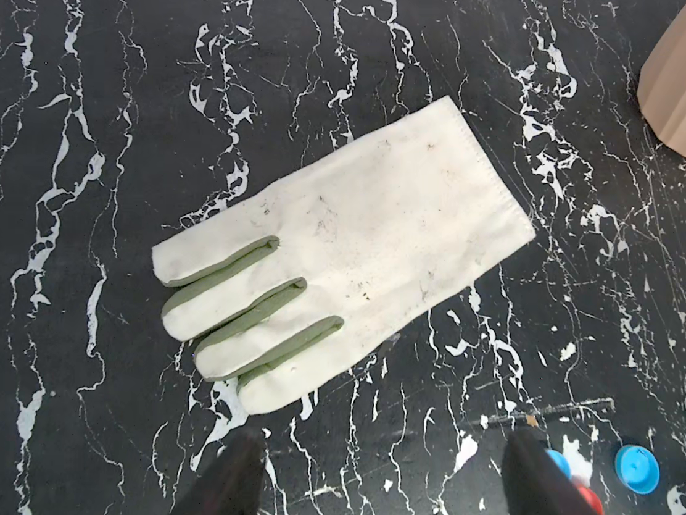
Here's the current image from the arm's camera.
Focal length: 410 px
More than 200 millimeters between the camera and the surface at x=433, y=185?
[A] No
[B] Yes
Answer: [B]
Of the two, the white gardening glove at x=347, y=249 and the surface at x=191, y=27, which is closest to the camera?
[A] the surface at x=191, y=27
[B] the white gardening glove at x=347, y=249
Answer: [B]
what is distance between the white gardening glove at x=347, y=249 and the surface at x=573, y=368
[A] 93 millimeters
[B] 181 millimeters
[C] 354 millimeters
Answer: [B]
Depth reading at the surface at x=407, y=276?
[A] 50 millimeters
[B] 164 millimeters
[C] 297 millimeters
[D] 91 millimeters
Answer: [C]
I'm wondering how far the surface at x=191, y=27 is from the surface at x=285, y=228.
[A] 399 millimeters
[B] 90 millimeters
[C] 189 millimeters
Answer: [C]
Is the surface at x=211, y=254 out past 240 millimeters from the camera?
[A] No
[B] Yes
Answer: [B]
How far is the surface at x=211, y=254 from the surface at x=433, y=185?
[A] 78 millimeters
[B] 168 millimeters
[C] 365 millimeters
Answer: [B]
